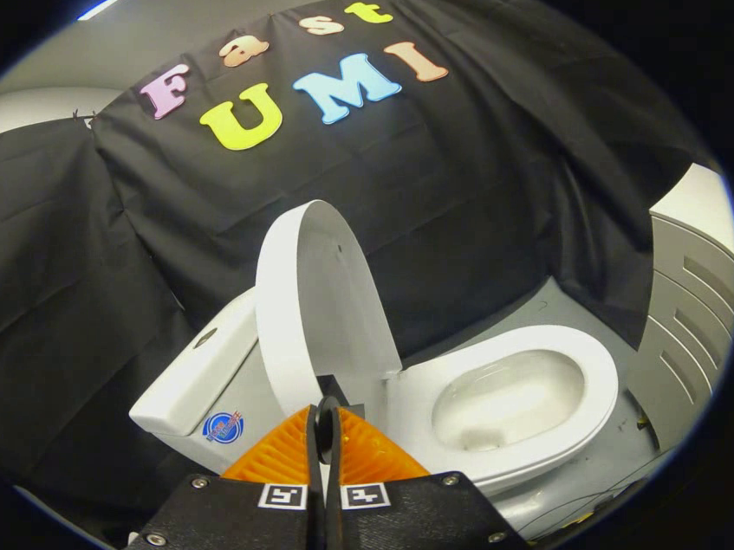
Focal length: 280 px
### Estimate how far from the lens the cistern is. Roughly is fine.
~25 cm

